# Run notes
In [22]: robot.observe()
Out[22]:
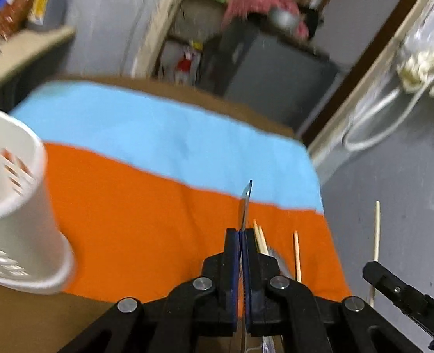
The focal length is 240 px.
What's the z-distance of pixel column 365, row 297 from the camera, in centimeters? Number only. 63.2
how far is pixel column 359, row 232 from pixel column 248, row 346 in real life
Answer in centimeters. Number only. 74.8
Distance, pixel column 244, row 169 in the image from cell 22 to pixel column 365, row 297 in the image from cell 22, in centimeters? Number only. 68.4
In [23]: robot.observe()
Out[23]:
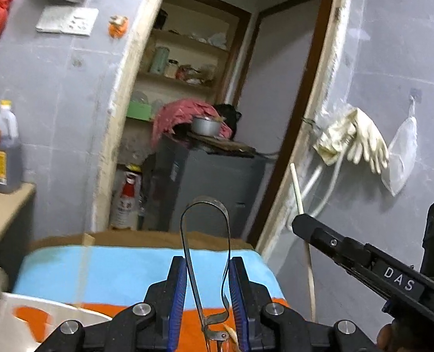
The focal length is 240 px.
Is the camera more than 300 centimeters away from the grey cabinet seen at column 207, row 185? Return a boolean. False
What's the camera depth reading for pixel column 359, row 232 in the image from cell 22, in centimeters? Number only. 74.6
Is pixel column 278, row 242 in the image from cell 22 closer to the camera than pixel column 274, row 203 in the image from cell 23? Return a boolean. True
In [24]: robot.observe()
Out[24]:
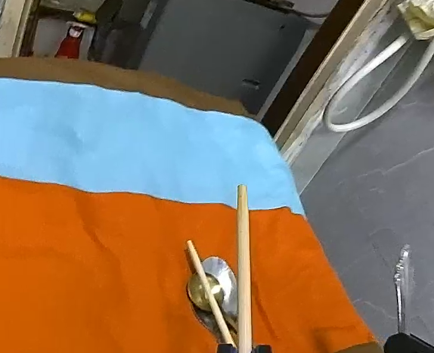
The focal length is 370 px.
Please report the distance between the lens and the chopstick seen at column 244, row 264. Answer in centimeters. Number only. 14.5
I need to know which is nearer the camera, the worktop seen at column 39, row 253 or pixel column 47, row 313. pixel column 47, row 313
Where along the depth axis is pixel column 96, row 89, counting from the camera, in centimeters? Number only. 37.4
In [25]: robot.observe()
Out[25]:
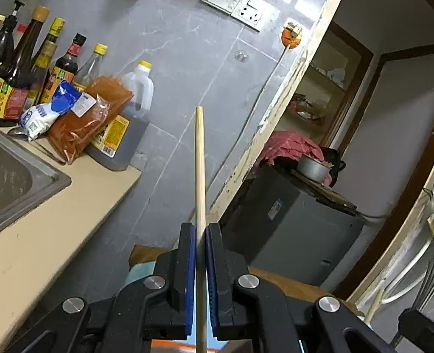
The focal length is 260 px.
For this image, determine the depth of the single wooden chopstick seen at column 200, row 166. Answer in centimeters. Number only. 15.0
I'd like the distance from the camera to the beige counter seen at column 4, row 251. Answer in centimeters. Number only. 20.7
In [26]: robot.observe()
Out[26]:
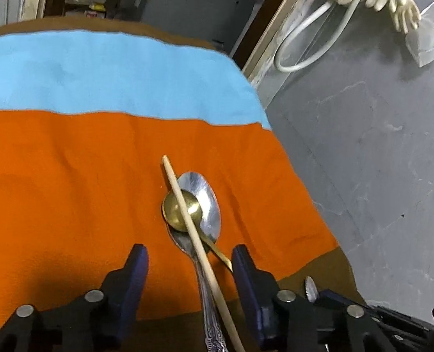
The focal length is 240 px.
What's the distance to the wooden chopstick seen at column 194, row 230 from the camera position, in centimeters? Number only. 13.8
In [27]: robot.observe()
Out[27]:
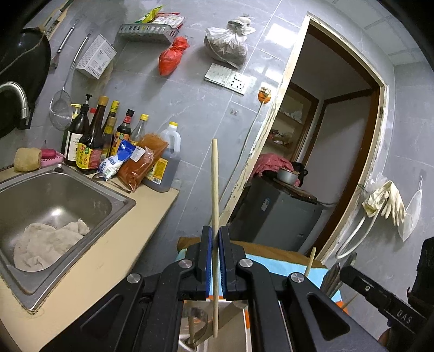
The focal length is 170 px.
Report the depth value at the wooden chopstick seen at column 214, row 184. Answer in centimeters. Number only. 14.4
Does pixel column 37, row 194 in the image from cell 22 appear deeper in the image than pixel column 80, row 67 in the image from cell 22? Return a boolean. False
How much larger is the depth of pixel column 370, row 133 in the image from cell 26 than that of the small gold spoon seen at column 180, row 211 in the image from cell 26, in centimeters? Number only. 42.3
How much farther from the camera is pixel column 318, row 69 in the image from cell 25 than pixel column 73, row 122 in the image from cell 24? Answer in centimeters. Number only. 152.3
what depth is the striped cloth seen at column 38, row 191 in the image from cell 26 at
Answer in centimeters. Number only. 10.9
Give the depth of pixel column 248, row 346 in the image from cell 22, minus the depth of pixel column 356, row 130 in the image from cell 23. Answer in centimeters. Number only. -55.6
